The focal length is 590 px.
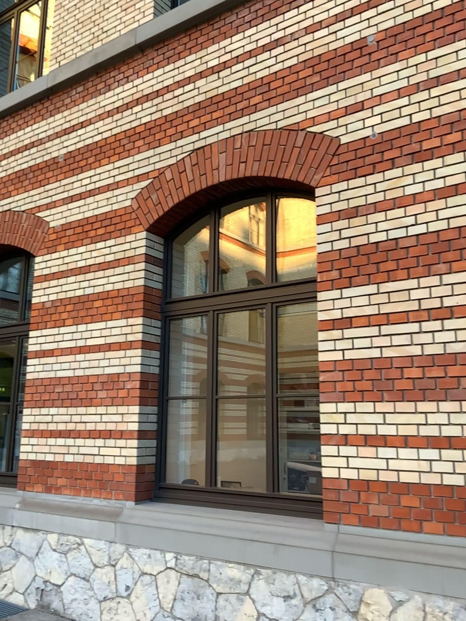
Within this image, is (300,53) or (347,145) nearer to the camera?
(347,145)

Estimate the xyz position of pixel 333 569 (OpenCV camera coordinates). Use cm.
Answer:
(63, 161, 372)

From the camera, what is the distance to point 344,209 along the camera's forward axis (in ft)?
13.8

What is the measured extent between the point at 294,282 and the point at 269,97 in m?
1.51

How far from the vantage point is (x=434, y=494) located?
354 cm

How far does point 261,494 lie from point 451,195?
260 cm

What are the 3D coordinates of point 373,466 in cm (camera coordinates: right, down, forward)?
(88, 99, 378)

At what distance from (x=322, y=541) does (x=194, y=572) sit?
3.54ft

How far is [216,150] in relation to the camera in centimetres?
496

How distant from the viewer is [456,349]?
11.8ft

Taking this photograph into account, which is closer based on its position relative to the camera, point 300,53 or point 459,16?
point 459,16

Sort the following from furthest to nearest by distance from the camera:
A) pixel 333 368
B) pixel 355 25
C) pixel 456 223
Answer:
1. pixel 355 25
2. pixel 333 368
3. pixel 456 223

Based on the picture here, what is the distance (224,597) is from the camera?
412cm

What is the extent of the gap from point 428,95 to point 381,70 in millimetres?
447

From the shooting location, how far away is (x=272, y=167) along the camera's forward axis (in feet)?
15.2

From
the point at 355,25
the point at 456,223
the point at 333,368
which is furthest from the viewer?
the point at 355,25

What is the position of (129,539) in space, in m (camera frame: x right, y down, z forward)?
(-0.81, 1.79, 4.65)

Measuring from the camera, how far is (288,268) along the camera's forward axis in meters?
4.72

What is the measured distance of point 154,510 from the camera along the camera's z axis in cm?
465

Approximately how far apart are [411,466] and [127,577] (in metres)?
2.40

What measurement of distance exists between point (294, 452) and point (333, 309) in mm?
1138

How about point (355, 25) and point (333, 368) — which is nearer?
point (333, 368)

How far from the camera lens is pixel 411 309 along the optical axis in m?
3.80
